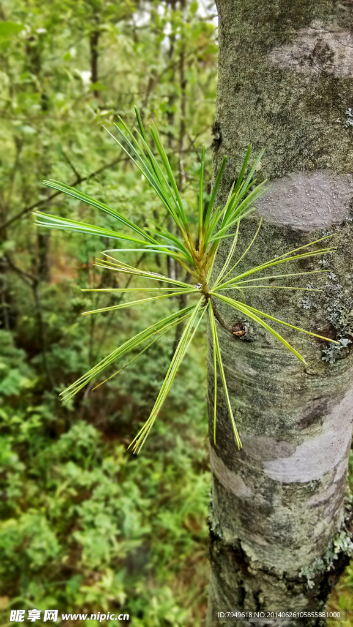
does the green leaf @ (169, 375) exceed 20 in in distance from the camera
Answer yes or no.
no
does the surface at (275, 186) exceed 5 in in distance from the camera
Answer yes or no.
yes
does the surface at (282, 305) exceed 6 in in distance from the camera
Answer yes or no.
yes
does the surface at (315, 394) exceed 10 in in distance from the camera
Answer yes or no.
no
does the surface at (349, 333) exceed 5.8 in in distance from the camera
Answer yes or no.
yes
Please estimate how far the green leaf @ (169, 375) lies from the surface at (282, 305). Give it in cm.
7
